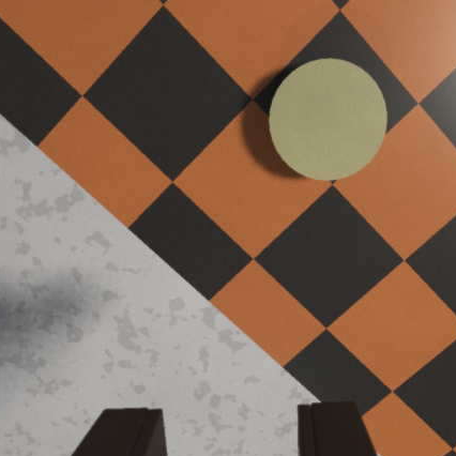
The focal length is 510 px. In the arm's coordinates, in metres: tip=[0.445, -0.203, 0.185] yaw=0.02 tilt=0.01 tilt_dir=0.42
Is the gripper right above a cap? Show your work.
Cap: pixel (328, 119)
Going straight down, the gripper lands at: (257, 242)
Gap right in the image ≈ 0.027 m
Gap up in the image ≈ 0.048 m
Image right, in the arm's axes = (cos(yaw), sin(yaw)) = (cos(0.02), sin(0.02)) = (1.000, 0.020)
Image up, in the arm's axes = (-sin(yaw), cos(yaw)) = (-0.020, 1.000)
Move = gap right × image right + gap up × image up = 0.027 × (1.000, 0.020) + 0.048 × (-0.020, 1.000) = (0.026, 0.049) m
Target = tip + move = (0.445, -0.203) + (0.026, 0.049) = (0.471, -0.154) m
Distance to move = √(0.026² + 0.049²) = 0.055 m
Lined up (within 0.02 m)? 0.055 ≥ 0.02, so no
